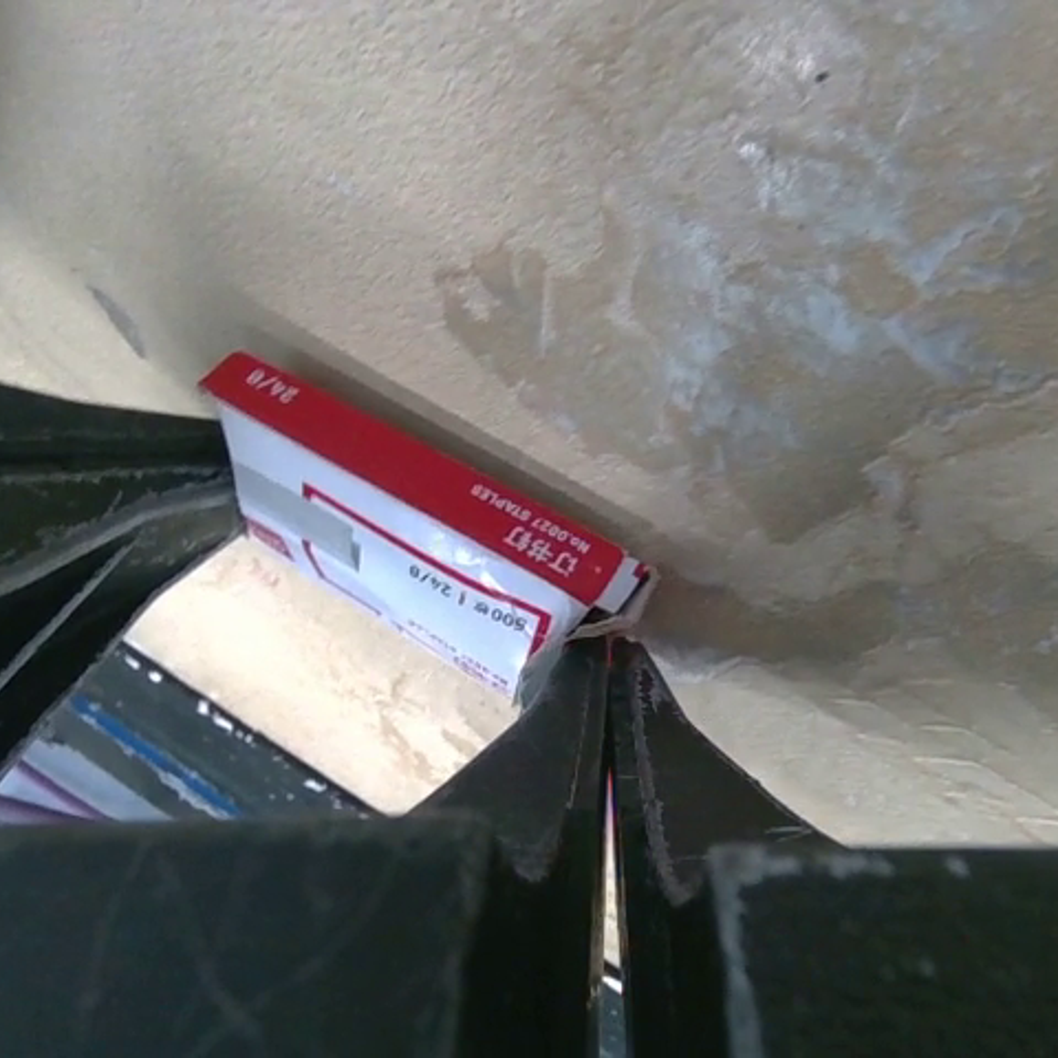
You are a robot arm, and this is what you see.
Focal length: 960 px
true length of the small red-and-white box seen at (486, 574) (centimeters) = 6.4
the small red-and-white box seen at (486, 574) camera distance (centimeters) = 13.7
